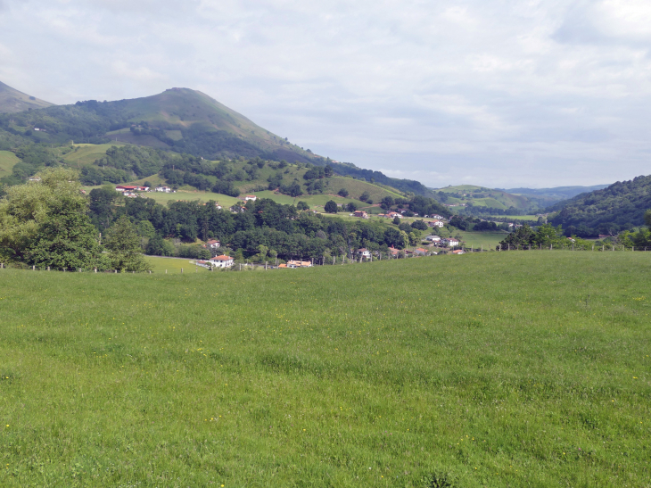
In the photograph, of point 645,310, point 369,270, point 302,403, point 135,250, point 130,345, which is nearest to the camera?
point 302,403

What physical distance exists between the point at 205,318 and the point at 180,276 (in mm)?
19447

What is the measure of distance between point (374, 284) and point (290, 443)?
25.0 metres

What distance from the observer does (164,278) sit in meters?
35.8

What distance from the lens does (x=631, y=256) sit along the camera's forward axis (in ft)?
138

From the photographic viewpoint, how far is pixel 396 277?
36500mm

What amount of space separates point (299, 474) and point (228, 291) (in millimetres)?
22906

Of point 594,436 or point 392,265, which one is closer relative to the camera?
point 594,436

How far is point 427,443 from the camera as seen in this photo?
28.3ft

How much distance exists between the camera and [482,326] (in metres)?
18.0

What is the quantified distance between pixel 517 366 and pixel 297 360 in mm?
7917

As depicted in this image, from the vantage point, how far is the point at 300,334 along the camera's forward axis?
1712 centimetres

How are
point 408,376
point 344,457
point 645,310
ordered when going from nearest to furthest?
point 344,457 → point 408,376 → point 645,310

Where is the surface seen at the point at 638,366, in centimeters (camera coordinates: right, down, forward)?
(1073, 420, 1258)

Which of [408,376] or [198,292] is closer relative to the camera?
[408,376]

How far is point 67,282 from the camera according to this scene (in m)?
30.5

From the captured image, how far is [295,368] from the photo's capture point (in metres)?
13.3

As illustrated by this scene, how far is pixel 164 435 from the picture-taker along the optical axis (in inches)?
345

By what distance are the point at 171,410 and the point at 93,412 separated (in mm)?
1960

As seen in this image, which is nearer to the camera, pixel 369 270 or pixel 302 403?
pixel 302 403

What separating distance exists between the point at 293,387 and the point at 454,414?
4.80m

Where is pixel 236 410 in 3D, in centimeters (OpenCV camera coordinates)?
(-244, 459, 1008)

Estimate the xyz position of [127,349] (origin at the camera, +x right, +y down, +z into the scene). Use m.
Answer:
(-7.98, 4.25, 14.79)
